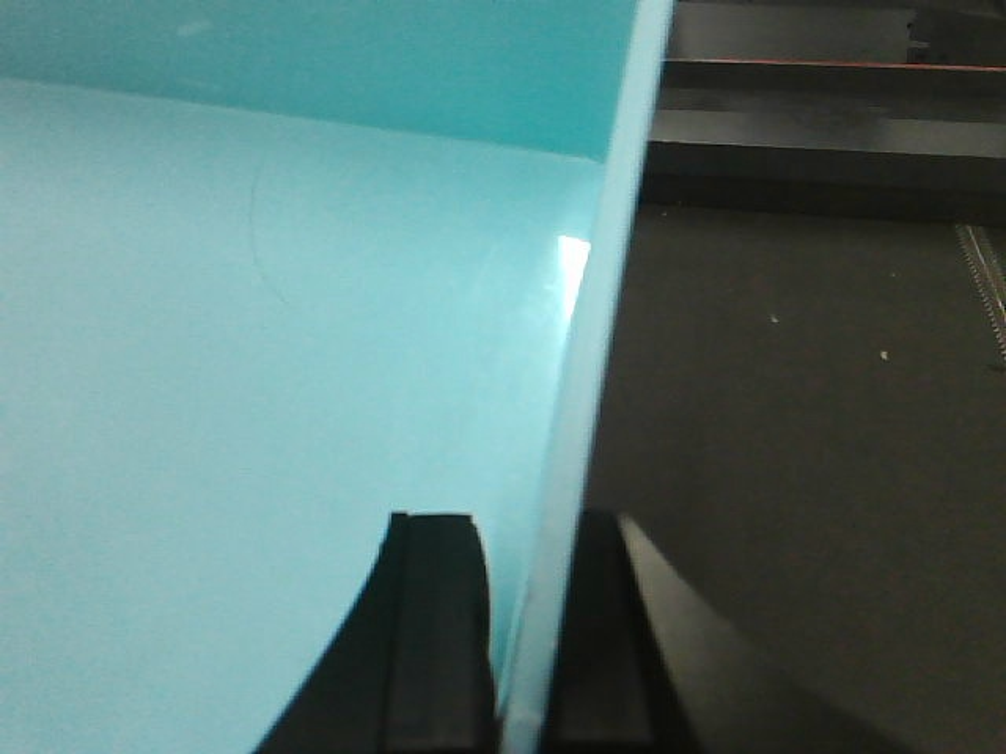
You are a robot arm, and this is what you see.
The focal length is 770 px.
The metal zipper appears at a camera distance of 759 millimeters.
